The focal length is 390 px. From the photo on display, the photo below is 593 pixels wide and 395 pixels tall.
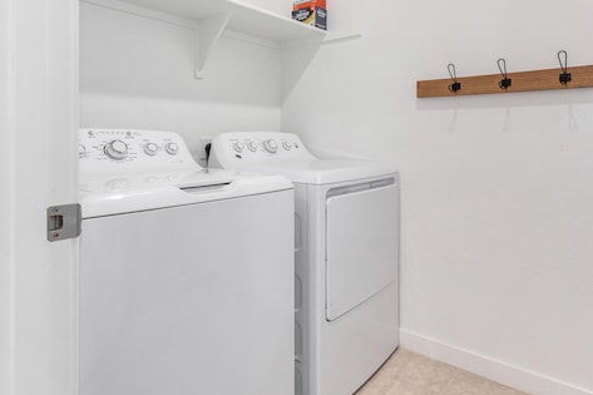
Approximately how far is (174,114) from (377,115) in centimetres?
102

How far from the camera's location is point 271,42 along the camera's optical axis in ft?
7.84

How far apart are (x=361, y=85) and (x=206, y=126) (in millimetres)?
846

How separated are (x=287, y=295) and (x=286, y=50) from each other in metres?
1.68

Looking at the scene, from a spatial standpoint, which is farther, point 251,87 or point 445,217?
point 251,87

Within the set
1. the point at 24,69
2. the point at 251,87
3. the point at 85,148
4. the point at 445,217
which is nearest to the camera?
the point at 24,69

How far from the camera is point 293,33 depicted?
7.27ft

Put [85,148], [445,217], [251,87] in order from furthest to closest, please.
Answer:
[251,87] → [445,217] → [85,148]

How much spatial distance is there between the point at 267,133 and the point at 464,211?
1.04 metres

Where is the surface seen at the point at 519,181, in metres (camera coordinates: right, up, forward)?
(0.94, 0.07, 1.60)

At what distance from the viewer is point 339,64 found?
2156 millimetres

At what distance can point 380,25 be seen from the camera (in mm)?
1981

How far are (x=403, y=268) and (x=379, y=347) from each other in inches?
16.1

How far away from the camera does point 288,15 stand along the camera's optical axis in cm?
241

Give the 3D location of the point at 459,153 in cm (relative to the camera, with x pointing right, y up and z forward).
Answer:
(75, 20, 176)

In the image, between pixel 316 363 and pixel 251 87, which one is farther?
pixel 251 87

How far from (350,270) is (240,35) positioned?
57.0 inches

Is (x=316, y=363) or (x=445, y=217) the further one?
(x=445, y=217)

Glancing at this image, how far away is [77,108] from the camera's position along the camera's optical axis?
69 centimetres

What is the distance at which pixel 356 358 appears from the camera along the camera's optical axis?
1635 mm

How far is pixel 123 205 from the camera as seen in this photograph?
2.86 ft

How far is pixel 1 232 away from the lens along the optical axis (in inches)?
24.4

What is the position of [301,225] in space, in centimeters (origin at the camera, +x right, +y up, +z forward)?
(2, -10, 145)
